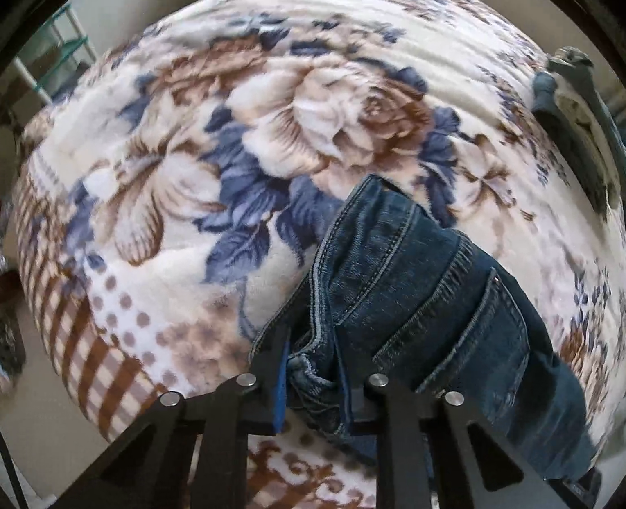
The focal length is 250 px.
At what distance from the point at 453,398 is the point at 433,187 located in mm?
176

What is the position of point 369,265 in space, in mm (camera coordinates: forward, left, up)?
(125, -29, -6)

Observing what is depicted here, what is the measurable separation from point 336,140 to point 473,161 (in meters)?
0.144

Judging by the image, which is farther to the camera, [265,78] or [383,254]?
[265,78]

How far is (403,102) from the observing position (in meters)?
0.211

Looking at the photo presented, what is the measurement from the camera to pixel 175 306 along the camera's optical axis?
14.8cm

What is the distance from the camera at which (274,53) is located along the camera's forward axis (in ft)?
0.697

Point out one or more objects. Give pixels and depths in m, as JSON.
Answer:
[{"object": "blanket", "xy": [185, 151], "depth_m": 0.175}, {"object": "jeans", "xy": [410, 282], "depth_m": 0.123}]

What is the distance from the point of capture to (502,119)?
0.226 metres

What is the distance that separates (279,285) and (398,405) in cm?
11.3

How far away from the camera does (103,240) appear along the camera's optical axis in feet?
0.494

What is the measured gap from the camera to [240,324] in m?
0.151

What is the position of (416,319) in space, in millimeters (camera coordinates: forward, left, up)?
(121, -54, -34)

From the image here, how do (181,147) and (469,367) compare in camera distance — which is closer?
(469,367)

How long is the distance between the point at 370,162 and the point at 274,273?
117 mm

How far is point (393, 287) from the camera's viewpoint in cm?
12.3

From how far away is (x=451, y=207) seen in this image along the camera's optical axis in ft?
0.623

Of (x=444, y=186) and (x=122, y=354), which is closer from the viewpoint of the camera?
(x=122, y=354)
